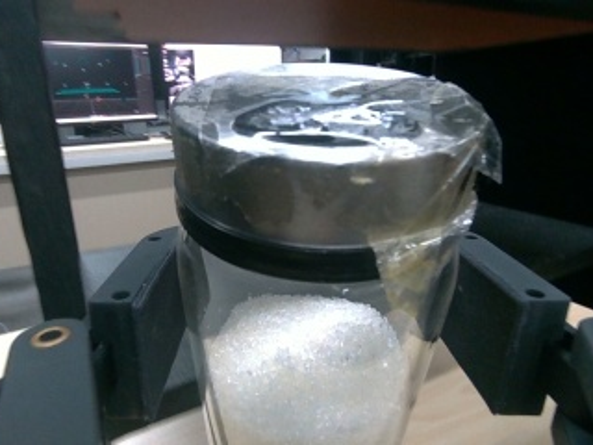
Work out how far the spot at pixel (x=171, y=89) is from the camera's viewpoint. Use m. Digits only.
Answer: 1.794
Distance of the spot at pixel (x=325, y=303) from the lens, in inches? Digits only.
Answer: 2.6
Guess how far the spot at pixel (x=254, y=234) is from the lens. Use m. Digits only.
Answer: 0.061
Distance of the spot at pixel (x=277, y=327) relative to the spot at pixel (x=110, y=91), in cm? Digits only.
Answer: 185.4
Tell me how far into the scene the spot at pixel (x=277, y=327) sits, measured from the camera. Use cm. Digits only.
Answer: 6.8
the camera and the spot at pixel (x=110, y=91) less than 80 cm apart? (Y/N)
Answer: N
